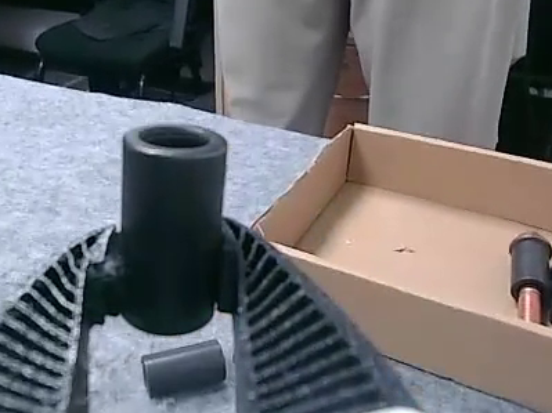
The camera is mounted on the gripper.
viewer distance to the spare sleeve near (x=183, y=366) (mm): 263
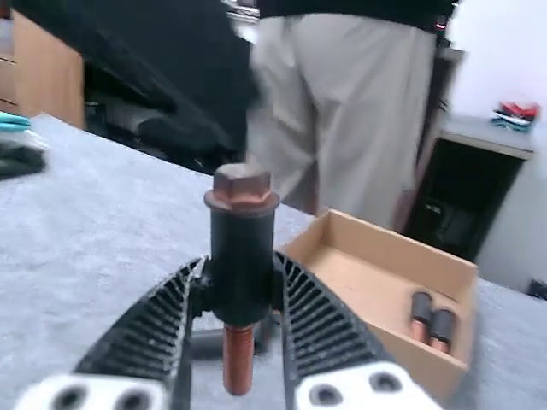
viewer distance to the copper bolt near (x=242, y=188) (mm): 105
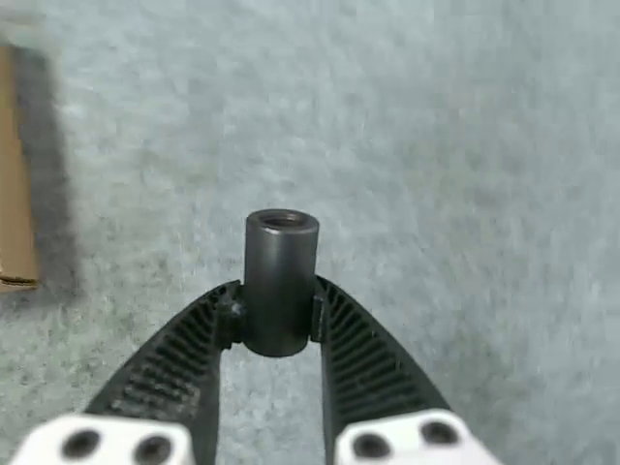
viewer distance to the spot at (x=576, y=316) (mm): 264
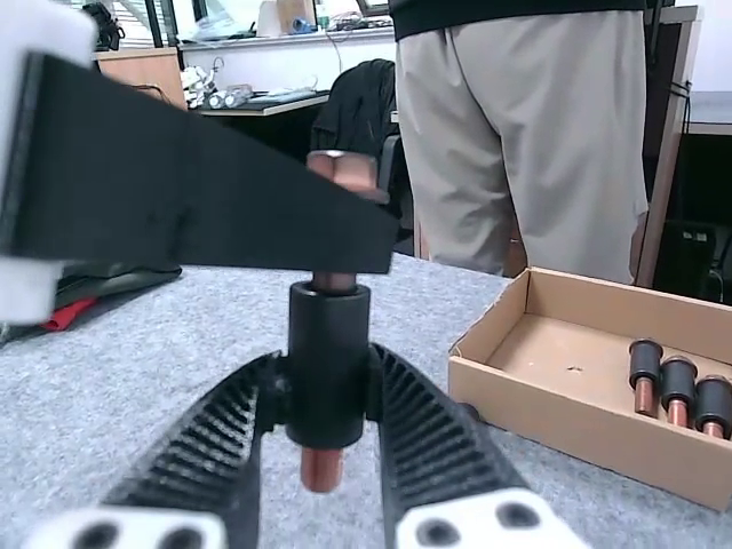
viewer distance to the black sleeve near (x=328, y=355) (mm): 117
